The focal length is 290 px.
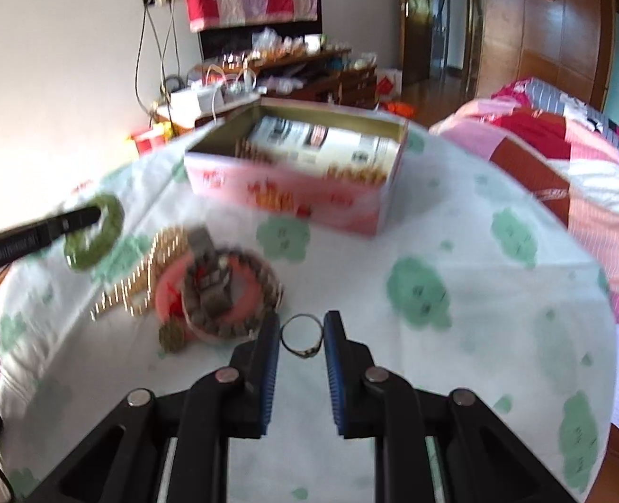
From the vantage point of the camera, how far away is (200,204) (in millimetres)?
270

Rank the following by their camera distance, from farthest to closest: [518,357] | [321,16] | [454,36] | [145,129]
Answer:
1. [454,36]
2. [321,16]
3. [145,129]
4. [518,357]

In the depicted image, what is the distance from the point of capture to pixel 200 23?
0.97 metres

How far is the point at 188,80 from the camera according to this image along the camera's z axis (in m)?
1.25

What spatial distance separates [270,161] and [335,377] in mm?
279

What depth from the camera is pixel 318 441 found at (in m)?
0.13

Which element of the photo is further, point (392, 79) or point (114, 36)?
point (392, 79)

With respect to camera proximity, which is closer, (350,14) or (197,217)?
(197,217)

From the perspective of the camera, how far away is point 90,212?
0.563 ft

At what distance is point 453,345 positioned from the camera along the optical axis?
0.16 m

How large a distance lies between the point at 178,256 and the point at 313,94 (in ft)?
5.04

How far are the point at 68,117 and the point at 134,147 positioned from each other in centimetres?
40.8

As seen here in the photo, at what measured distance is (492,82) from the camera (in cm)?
207.4

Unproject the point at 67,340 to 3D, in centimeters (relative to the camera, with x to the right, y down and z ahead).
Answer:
(-18.5, 7.0, 15.7)

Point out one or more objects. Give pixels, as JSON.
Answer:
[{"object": "thin metal ring", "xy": [301, 335]}, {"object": "gold chain", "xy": [150, 273]}, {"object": "beaded bracelet", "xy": [230, 297]}]

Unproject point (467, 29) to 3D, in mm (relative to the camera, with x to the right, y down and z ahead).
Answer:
(2109, -2873, 2511)

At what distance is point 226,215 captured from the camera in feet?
0.84

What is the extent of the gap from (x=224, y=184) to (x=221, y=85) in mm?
1178
